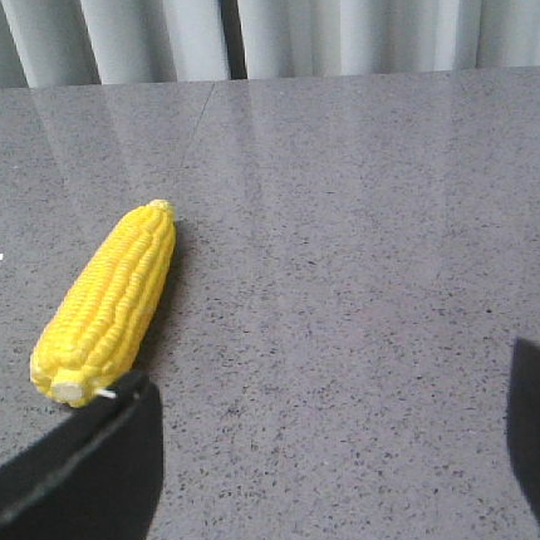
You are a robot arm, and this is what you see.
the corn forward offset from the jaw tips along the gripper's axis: 7.0 inches
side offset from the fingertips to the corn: left: 4.9 inches
